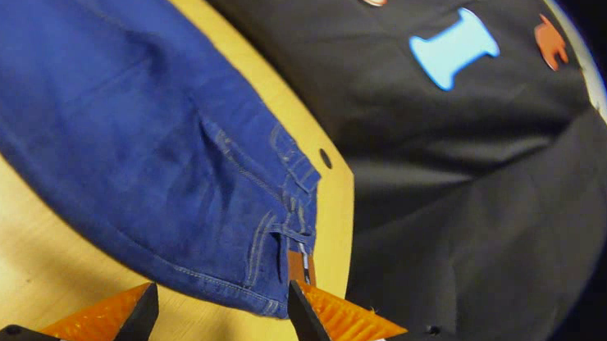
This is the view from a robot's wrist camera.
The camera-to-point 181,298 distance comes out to 16.3 centimeters.
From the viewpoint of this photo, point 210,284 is 18.3 centimeters away.
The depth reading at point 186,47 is 30.6 centimeters.
